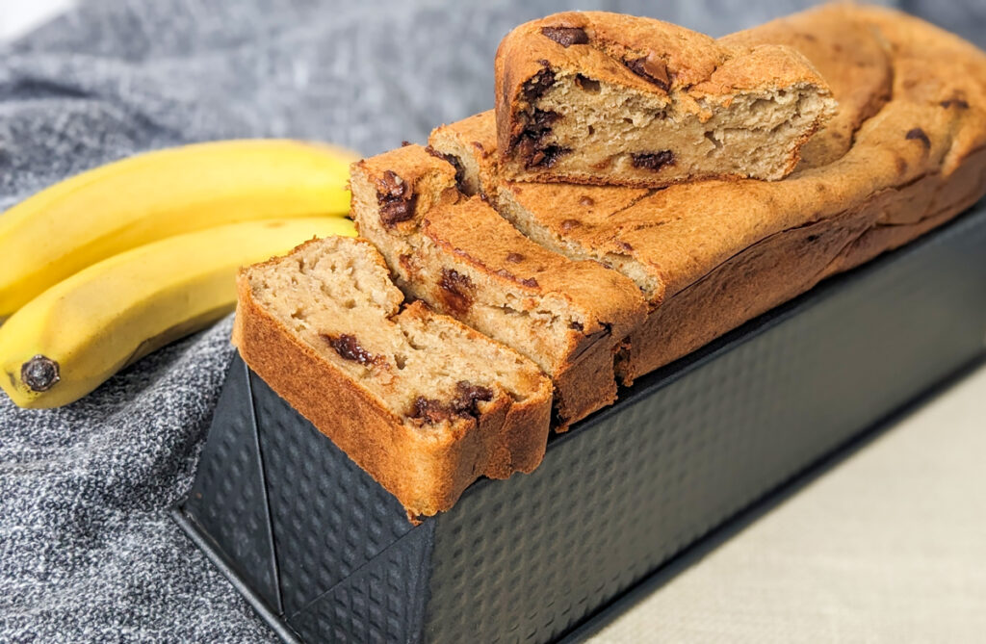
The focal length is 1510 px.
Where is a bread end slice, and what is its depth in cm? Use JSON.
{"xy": [391, 373], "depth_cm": 38.9}
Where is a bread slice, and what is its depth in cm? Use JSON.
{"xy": [649, 104], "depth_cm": 41.5}
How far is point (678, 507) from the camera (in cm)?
47.6
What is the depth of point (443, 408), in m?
0.38
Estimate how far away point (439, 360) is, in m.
0.39
